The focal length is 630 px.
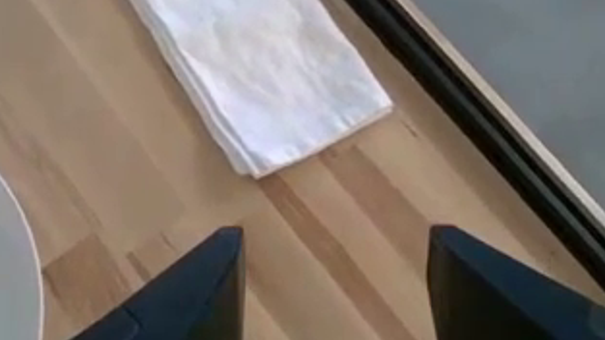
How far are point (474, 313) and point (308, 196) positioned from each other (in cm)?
31.9

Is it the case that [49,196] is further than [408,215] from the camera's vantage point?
No

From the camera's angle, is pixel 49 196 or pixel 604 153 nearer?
pixel 49 196

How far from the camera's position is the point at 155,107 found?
405mm

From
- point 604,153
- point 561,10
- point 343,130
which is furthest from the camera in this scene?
point 561,10

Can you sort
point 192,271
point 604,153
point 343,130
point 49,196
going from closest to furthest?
point 192,271 → point 49,196 → point 343,130 → point 604,153

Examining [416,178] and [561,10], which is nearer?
[416,178]

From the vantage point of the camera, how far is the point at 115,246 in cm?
37.0

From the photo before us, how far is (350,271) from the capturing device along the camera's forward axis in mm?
395

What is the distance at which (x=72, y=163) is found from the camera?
0.381 m

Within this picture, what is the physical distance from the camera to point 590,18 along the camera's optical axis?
1671 millimetres

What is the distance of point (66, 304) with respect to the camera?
353mm

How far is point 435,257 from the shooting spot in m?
0.104

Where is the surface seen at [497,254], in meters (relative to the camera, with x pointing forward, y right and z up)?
(0.095, 0.029, -0.012)

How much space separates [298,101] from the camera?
0.417 metres

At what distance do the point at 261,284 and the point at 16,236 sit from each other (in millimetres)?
141

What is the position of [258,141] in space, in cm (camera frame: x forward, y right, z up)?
(39.4, -2.8, 1.8)

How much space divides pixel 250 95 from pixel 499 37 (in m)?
1.312

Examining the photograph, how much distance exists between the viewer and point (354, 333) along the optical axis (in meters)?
0.383

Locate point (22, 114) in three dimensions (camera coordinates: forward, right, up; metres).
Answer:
(0.384, -0.174, 0.034)

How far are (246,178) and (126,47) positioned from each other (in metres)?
0.120

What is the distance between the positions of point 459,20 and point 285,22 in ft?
4.040

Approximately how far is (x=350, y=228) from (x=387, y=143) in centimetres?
6.7
